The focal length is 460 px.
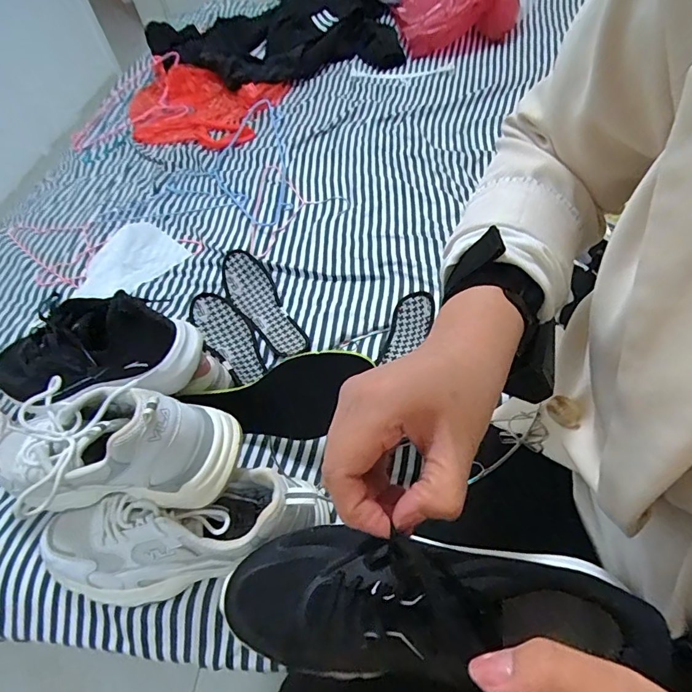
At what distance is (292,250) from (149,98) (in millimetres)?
634

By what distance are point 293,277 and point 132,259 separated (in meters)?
0.283

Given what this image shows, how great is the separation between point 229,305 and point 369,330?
222 millimetres

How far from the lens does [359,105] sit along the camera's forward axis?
1.039 meters

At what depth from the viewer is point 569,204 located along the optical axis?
1.044ft

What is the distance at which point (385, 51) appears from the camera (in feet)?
3.765

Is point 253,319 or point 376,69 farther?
point 376,69

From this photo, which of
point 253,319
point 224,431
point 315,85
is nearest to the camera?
point 224,431

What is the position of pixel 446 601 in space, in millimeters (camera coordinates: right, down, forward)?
(62, 158, 286)

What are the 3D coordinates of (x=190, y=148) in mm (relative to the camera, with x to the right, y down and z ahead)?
(-334, -426, 998)

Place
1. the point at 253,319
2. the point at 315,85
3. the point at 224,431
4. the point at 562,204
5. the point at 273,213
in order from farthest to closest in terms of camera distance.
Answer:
1. the point at 315,85
2. the point at 273,213
3. the point at 253,319
4. the point at 224,431
5. the point at 562,204

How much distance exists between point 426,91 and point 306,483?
3.044 ft

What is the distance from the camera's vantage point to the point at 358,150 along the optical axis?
945mm

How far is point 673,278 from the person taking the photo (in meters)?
0.211

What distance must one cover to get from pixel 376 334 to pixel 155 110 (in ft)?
2.642

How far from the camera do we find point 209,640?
0.470 metres

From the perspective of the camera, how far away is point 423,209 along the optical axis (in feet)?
2.744

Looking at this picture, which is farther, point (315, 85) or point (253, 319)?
point (315, 85)

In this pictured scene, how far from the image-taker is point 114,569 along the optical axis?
44.8cm

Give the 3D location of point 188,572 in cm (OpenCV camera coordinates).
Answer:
(-15.1, 21.7, 44.4)

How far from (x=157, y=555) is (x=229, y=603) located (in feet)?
0.403

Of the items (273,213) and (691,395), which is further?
(273,213)

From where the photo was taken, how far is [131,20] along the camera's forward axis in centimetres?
182.0
